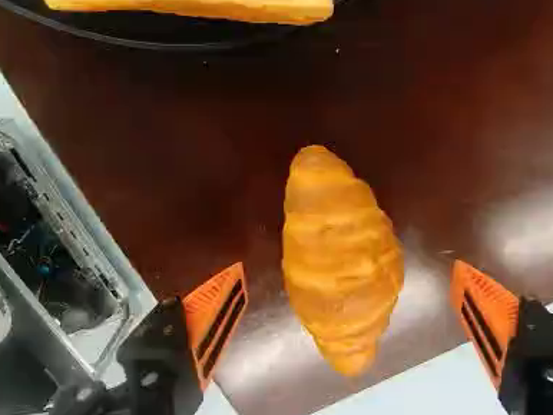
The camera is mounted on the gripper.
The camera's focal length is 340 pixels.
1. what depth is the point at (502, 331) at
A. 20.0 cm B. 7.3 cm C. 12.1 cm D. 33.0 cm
C
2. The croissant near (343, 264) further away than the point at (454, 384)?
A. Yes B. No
B
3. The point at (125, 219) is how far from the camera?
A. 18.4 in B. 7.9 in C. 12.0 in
B
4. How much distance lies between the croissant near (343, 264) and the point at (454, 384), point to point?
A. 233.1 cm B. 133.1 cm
B
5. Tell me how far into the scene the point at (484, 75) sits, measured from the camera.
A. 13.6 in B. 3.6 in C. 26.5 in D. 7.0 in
D
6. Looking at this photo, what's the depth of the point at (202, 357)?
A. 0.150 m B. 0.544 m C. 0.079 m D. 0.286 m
A
